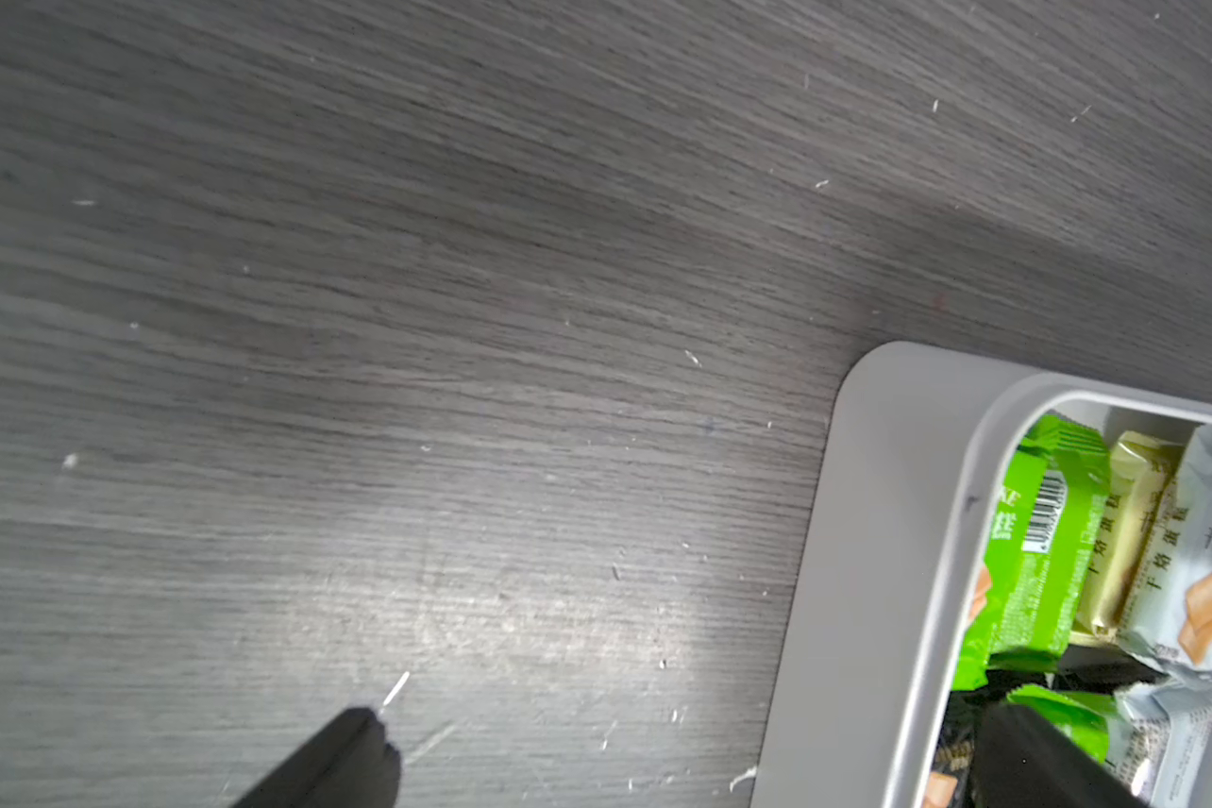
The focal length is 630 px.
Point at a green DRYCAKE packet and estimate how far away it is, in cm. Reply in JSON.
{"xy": [1031, 468], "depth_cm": 17.5}
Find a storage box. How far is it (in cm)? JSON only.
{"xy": [936, 413], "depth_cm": 15.2}
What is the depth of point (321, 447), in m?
0.14
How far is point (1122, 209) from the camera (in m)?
0.21
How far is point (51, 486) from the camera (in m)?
0.12
